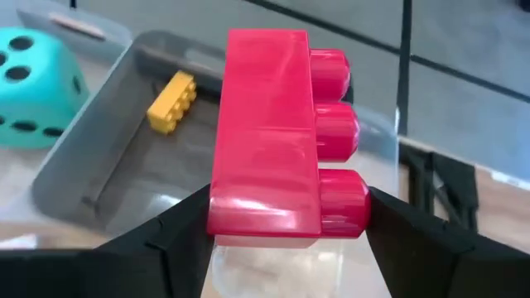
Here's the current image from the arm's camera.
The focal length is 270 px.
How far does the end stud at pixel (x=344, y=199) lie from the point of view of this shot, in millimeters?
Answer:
93 mm
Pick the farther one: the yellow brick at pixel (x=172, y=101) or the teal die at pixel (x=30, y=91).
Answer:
The yellow brick
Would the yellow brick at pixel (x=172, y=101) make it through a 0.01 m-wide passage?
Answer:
No
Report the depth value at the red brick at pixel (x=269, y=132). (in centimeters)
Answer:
10.0 cm
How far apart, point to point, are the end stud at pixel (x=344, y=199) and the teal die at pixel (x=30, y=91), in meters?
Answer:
0.253 m
